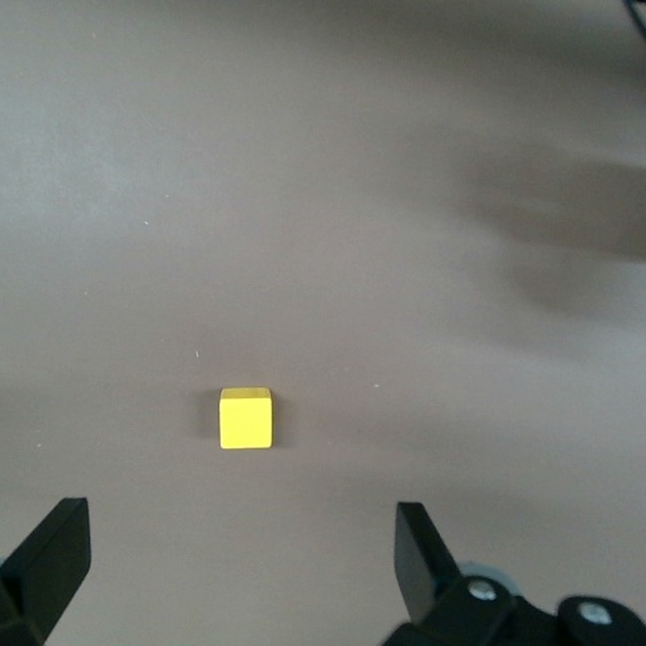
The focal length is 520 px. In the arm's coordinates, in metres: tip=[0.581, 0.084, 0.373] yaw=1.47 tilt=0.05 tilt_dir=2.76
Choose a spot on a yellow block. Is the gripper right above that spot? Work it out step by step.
Yellow block: at (244, 407)
Spot straight below the gripper: (263, 357)
Error right in the picture ≈ -0.019 m
Error up in the picture ≈ -0.043 m
Picture right, in the arm's axes = (cos(yaw), sin(yaw)) = (cos(1.47), sin(1.47)) = (0.101, 0.995)
Picture up, in the arm's axes = (-sin(yaw), cos(yaw)) = (-0.995, 0.101)
Move = error right × picture right + error up × picture up = -0.019 × (0.101, 0.995) + (-0.043) × (-0.995, 0.101) = (0.041, -0.023) m
Target = tip + move = (0.581, 0.084) + (0.041, -0.023) = (0.622, 0.061) m
Length of the move = √(0.041² + (-0.023)²) = 0.047 m
Lined up (within 0.02 m)? 0.047 ≥ 0.02, so no
